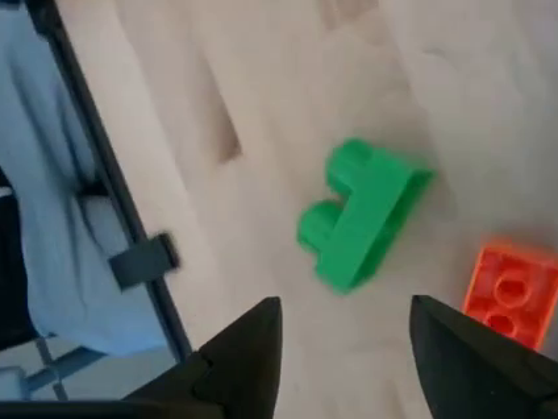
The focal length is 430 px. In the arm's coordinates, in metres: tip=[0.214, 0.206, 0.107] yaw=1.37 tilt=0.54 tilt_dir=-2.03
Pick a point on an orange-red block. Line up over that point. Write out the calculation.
Orange-red block: pixel (516, 294)
Spot straight below the gripper: (437, 235)
Offset right in the picture ~ 0.036 m
Offset up in the picture ~ -0.016 m
Picture right, in the arm's axes = (cos(yaw), sin(yaw)) = (cos(1.37), sin(1.37)) = (0.199, 0.980)
Picture up, in the arm's axes = (-sin(yaw), cos(yaw)) = (-0.980, 0.199)
Move = offset right * picture right + offset up * picture up = 0.036 * (0.199, 0.980) + (-0.016) * (-0.980, 0.199) = (0.023, 0.032) m
Goal = tip + move = (0.214, 0.206) + (0.023, 0.032) = (0.237, 0.238) m
Length of the move = sqrt(0.023**2 + 0.032**2) = 0.039 m
Lined up before moving (within 0.02 m)? 0.039 >= 0.02, so no
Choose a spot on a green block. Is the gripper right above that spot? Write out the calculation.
Green block: pixel (361, 224)
Spot straight below the gripper: (437, 235)
Offset right in the picture ~ -0.024 m
Offset up in the picture ~ 0.008 m
Picture right, in the arm's axes = (cos(yaw), sin(yaw)) = (cos(1.37), sin(1.37)) = (0.199, 0.980)
Picture up, in the arm's axes = (-sin(yaw), cos(yaw)) = (-0.980, 0.199)
Move = offset right * picture right + offset up * picture up = -0.024 * (0.199, 0.980) + 0.008 * (-0.980, 0.199) = (-0.013, -0.022) m
Goal = tip + move = (0.214, 0.206) + (-0.013, -0.022) = (0.201, 0.184) m
Length of the move = sqrt((-0.013)**2 + (-0.022)**2) = 0.026 m
Lined up (within 0.02 m)? 0.026 >= 0.02, so no
